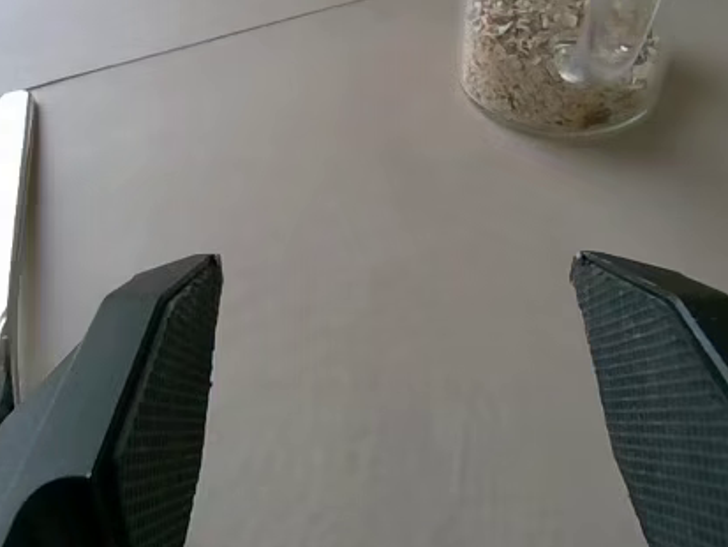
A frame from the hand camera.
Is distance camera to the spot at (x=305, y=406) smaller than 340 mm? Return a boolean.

true

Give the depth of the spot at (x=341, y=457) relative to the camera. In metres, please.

approximately 0.141 m

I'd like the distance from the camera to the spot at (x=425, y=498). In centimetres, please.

approximately 13.5 cm

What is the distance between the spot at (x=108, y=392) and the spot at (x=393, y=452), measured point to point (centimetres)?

approximately 8.5 cm

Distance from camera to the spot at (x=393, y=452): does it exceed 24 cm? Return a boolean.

false

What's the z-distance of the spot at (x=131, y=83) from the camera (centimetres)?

approximately 21.8 cm

